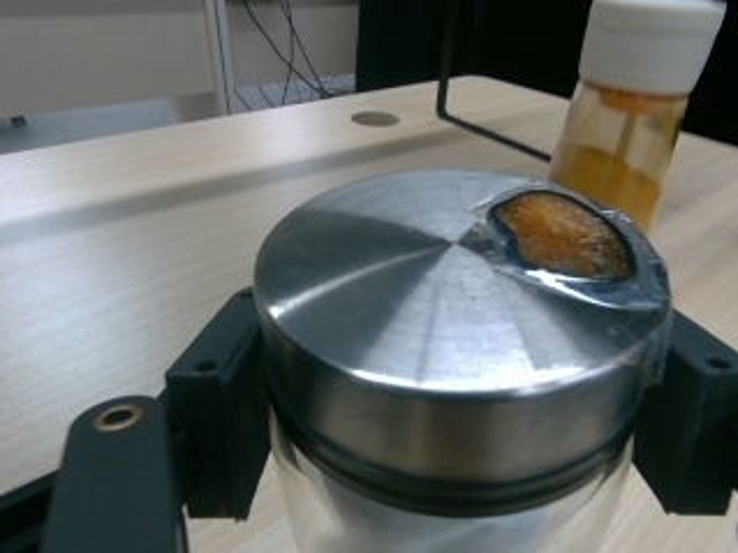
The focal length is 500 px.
Between the steel lid @ (452, 288) and the spot at (352, 348), the distance is 1.7 centimeters.
Comparing how far the spot at (193, 146) and the steel lid @ (452, 288) are from the camera, the nearer is the steel lid @ (452, 288).
From the look of it, the spot at (514, 26) is 108.3 centimeters from the camera.
Seen from the camera, the spot at (225, 149) lies at a depth of 47.7 centimeters.
